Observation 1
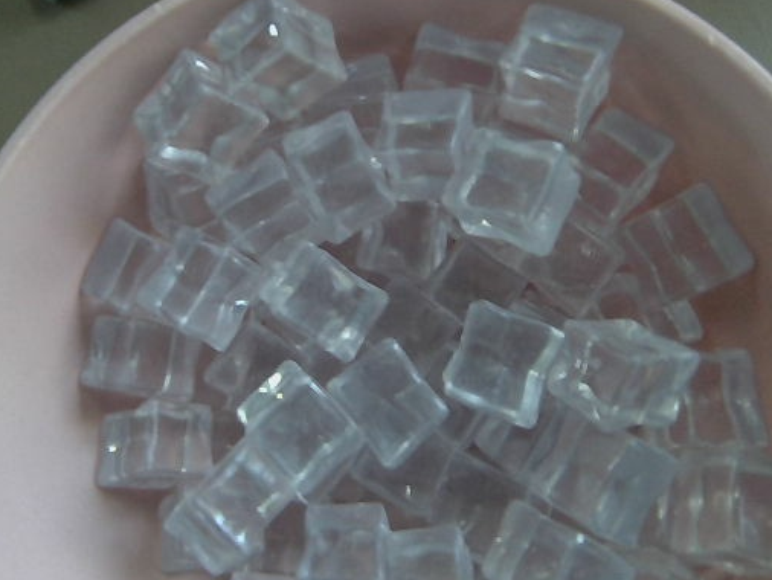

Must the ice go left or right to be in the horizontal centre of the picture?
left
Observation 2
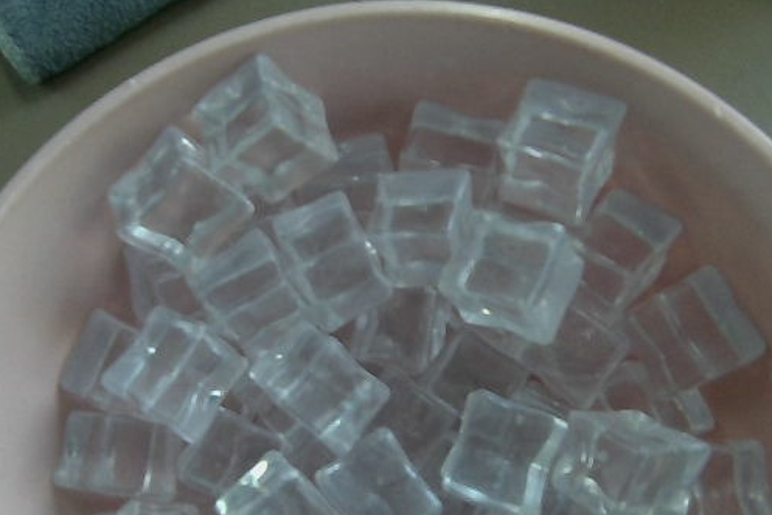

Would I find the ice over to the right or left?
left
